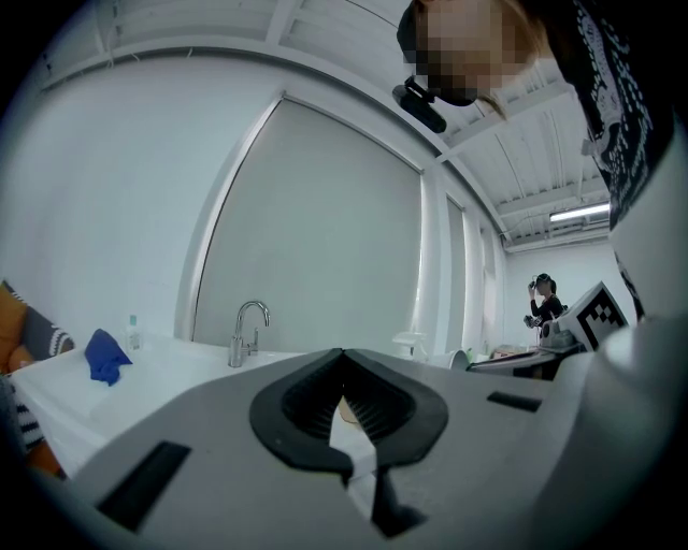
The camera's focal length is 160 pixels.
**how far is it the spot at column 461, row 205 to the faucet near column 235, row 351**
305.0 cm.

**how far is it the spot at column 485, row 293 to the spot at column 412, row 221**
223.2 cm.

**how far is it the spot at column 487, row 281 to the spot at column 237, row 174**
362.6 cm.

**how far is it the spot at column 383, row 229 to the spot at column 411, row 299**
63.9 cm.

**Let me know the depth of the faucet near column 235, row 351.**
48.7 cm.

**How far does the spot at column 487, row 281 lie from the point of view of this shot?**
233.8 cm.

